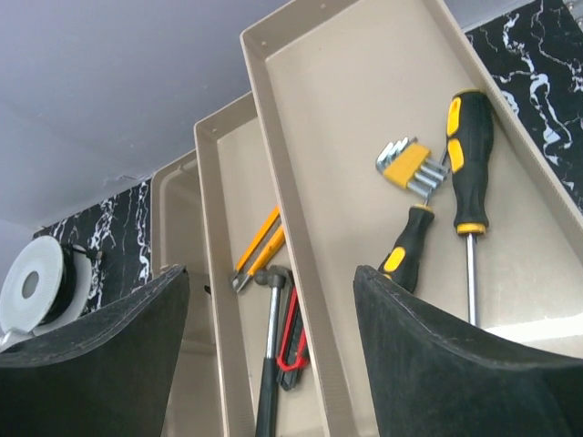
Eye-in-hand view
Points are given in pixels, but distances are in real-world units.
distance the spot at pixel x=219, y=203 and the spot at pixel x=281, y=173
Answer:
6.1 in
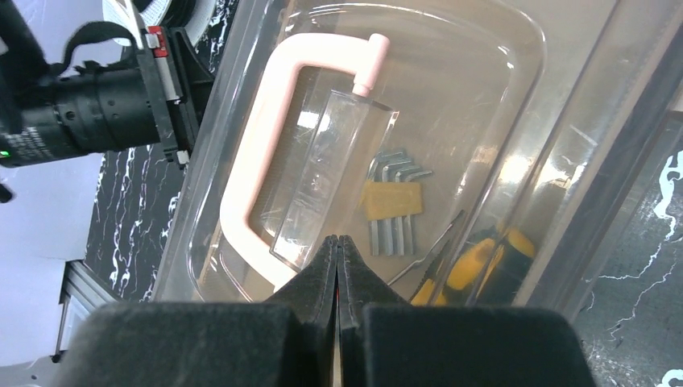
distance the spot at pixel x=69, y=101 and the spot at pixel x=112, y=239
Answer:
20.0 in
